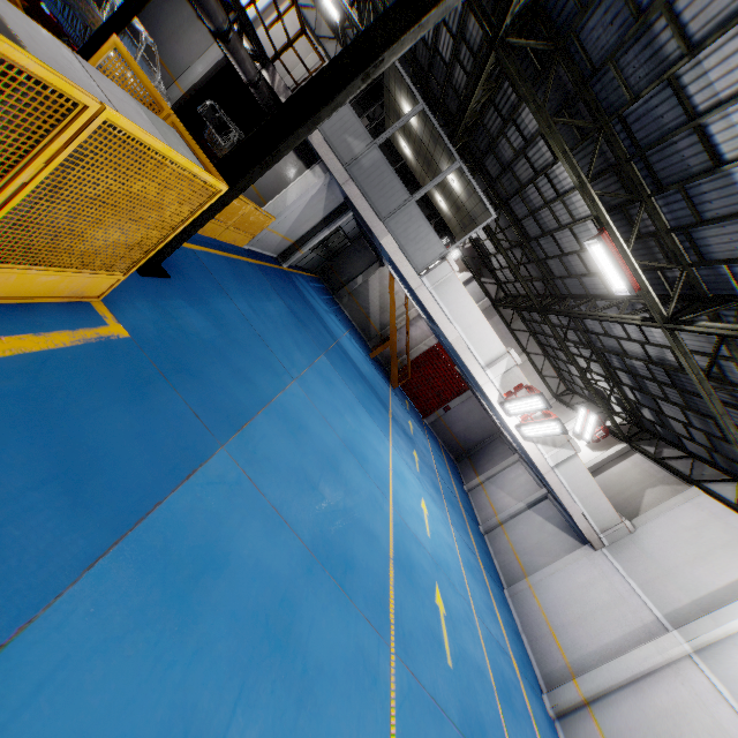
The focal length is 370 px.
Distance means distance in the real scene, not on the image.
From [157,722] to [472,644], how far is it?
317 inches

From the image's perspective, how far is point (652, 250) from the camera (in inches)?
375

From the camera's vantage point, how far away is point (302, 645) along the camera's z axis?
421 centimetres

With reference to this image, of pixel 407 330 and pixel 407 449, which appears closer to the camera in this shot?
pixel 407 449

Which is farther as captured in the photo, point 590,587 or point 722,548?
point 590,587

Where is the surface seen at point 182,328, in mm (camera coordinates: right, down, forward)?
(-3087, -679, 6117)

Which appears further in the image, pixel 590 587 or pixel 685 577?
pixel 590 587

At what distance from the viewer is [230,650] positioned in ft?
11.2

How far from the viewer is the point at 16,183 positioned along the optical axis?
2574 millimetres

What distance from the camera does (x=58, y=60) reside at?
7.97 feet

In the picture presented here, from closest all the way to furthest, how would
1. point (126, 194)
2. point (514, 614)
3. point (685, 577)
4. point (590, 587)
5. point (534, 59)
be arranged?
point (126, 194), point (534, 59), point (685, 577), point (590, 587), point (514, 614)

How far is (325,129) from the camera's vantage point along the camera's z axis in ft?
37.3

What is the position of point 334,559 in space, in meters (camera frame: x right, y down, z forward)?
(-0.54, 3.01, 5.82)

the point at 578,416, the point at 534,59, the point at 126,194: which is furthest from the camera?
the point at 578,416

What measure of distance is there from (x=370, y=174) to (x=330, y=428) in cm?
801

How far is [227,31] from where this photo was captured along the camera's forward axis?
862cm

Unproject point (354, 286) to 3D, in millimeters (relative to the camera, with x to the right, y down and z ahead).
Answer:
(-936, -5352, 23953)

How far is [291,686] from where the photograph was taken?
3.75 metres

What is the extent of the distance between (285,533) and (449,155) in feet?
38.7

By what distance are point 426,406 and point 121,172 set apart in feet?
77.4

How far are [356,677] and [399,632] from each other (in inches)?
67.9

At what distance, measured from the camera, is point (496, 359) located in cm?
1254

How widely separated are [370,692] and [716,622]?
10.7 metres
